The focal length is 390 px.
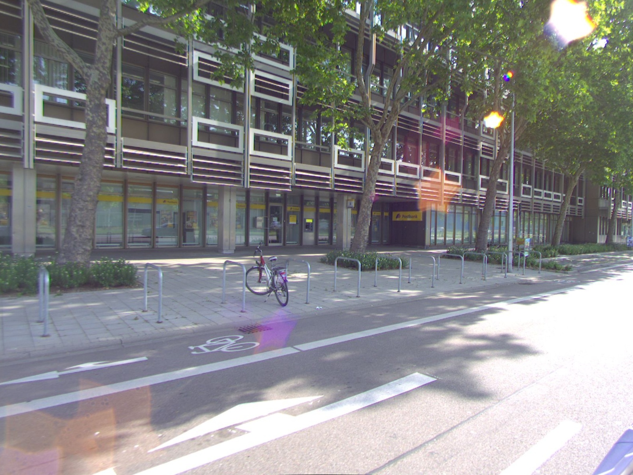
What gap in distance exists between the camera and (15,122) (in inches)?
473

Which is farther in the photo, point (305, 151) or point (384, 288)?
point (305, 151)

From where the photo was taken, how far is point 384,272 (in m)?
13.5

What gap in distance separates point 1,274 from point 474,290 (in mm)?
10997

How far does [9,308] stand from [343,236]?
17.4m

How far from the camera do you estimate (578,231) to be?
45.9 meters

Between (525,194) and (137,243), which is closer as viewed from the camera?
(137,243)

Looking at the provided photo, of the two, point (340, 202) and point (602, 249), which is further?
point (602, 249)

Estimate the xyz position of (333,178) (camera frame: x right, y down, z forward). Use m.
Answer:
(0.89, -2.91, 20.17)

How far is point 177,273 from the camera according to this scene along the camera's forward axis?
1142 cm

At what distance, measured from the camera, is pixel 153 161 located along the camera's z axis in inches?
571

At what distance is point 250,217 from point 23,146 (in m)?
11.4

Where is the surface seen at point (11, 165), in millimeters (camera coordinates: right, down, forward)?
(-10012, -2288, 13109)

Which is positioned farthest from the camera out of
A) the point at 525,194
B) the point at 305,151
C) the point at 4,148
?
the point at 525,194

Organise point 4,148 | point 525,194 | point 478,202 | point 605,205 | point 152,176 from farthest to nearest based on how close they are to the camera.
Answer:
point 605,205
point 525,194
point 478,202
point 152,176
point 4,148

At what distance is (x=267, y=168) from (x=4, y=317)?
12.4 m

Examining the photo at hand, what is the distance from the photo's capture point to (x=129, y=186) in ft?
60.0

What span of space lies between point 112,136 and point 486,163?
29.0m

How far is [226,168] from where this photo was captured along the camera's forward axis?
16.4 meters

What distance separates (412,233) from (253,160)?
14768 millimetres

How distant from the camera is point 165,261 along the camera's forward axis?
557 inches

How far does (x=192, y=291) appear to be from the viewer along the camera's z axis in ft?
29.5

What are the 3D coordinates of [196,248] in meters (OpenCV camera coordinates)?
(-5.82, 0.51, 19.15)
